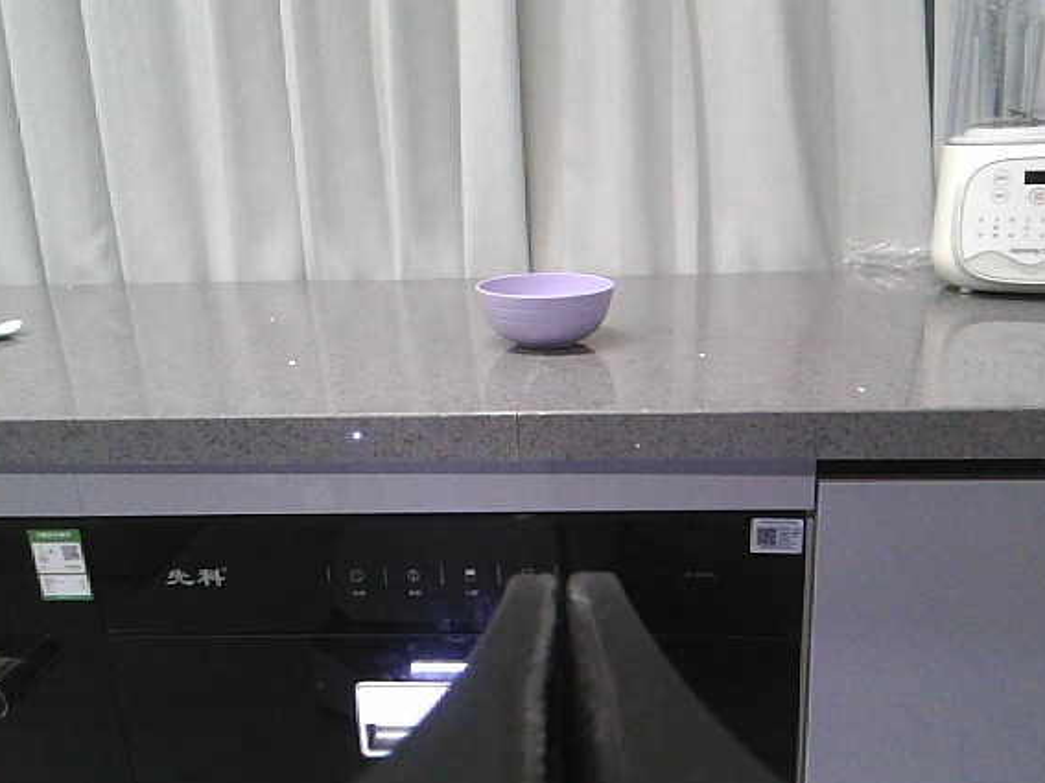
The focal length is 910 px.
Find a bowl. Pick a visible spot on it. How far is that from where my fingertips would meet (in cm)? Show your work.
Where the fingertips would meet: pixel (564, 646), depth ≈ 12.0 cm
Bowl: pixel (542, 312), depth ≈ 82.4 cm
Forward = object depth - fingertip depth = 82.4 - 12.0 = 70.4 cm
Right of the fingertips ≈ -1.9 cm
Down from the fingertips ≈ -12.6 cm
Total distance = √(forward² + right² + down²) = √(70.4² + (-1.9)² + (-12.6)²) = 71.5 cm
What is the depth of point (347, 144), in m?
1.272
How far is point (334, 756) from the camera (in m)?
0.817
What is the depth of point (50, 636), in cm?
79.6
